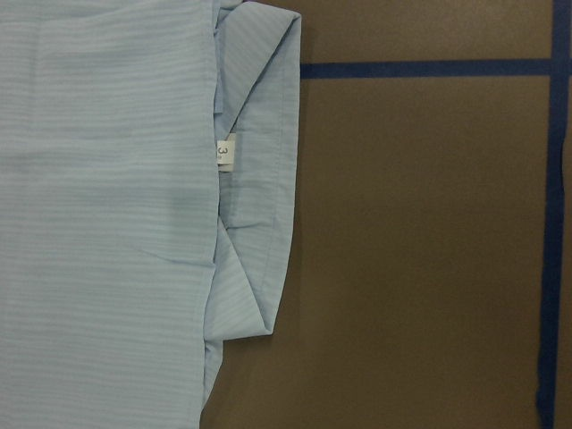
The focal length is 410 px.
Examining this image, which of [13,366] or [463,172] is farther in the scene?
[13,366]

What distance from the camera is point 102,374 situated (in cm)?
27.8

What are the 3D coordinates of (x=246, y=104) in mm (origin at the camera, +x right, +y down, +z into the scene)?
(-26, -71, 268)

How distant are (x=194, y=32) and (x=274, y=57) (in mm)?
60

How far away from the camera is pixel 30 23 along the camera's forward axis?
30.3cm

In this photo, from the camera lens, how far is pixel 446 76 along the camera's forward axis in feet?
0.807

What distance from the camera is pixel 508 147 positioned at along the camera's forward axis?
237 mm

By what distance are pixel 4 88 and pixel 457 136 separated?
12.47 inches

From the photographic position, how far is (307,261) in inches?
10.08

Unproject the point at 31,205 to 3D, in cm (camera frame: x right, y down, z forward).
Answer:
(-18.3, -0.6, 29.5)

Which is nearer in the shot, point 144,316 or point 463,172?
point 463,172

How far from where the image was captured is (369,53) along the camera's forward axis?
10.05 inches

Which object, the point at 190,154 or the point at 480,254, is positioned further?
the point at 190,154

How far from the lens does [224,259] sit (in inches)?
10.42

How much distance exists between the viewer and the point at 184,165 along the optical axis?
0.272 metres

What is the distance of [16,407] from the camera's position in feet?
0.948

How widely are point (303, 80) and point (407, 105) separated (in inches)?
2.62

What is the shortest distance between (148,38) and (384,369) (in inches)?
10.43

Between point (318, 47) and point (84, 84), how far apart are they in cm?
16.6

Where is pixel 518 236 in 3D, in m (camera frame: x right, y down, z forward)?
(0.131, 0.013, 0.234)

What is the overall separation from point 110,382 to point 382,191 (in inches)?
8.61
